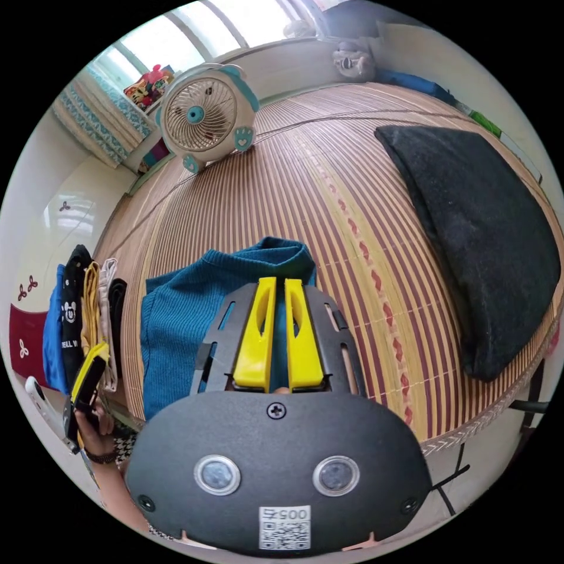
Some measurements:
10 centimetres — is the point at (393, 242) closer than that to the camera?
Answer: no
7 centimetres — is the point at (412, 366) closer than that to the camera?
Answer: no
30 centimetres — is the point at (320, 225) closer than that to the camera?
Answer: yes
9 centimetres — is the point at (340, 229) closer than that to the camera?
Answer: no
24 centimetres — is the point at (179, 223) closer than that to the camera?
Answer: no
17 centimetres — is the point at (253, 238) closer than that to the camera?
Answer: no
